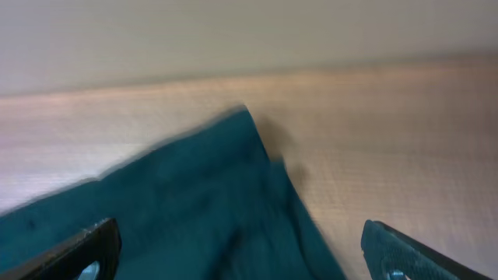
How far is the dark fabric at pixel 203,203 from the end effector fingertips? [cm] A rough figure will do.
About 17 cm.
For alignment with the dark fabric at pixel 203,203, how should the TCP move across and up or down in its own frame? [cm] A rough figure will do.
5 cm to the left, then 10 cm down.
